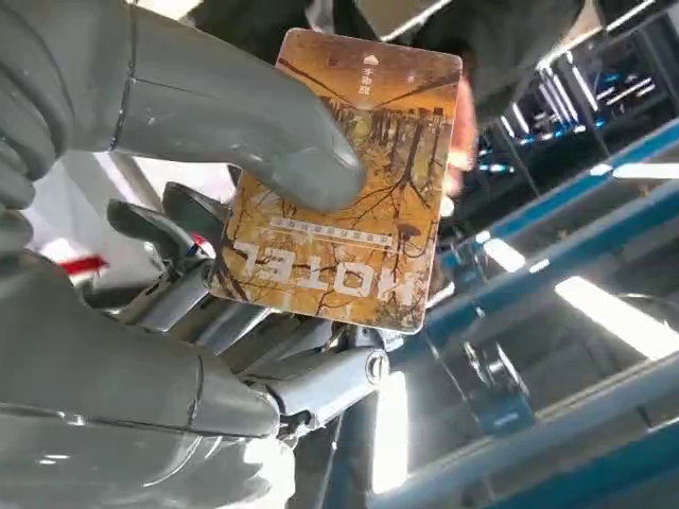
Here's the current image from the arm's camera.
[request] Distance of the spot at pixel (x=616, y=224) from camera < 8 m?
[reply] Yes
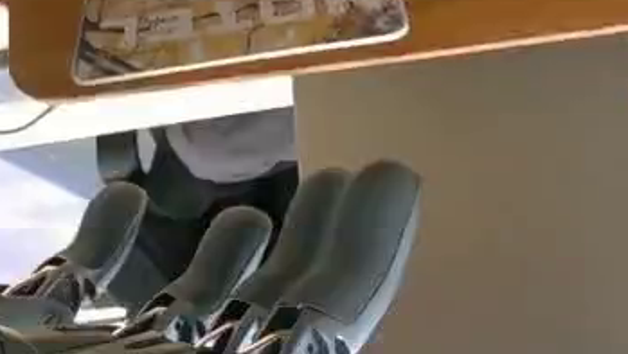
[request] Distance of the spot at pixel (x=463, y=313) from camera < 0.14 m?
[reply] No
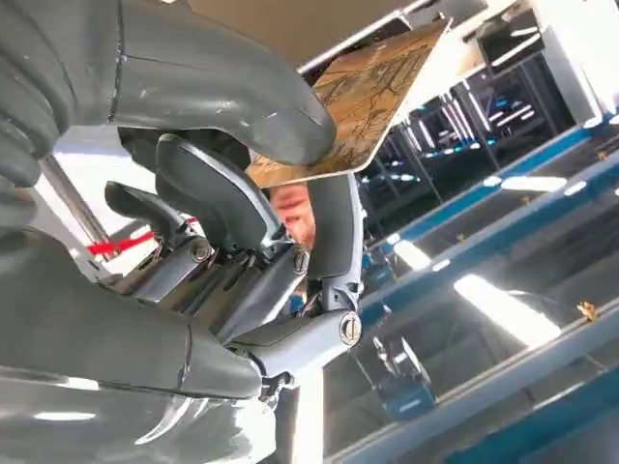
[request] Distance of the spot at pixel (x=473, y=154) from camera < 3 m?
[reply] No
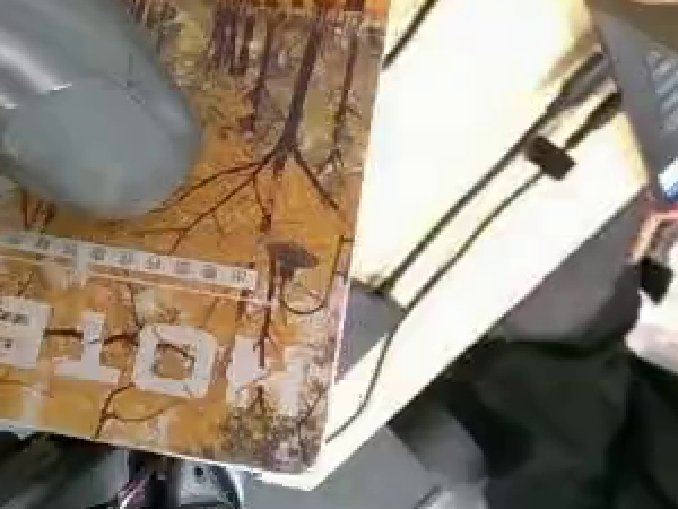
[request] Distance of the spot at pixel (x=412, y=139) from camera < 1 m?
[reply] Yes
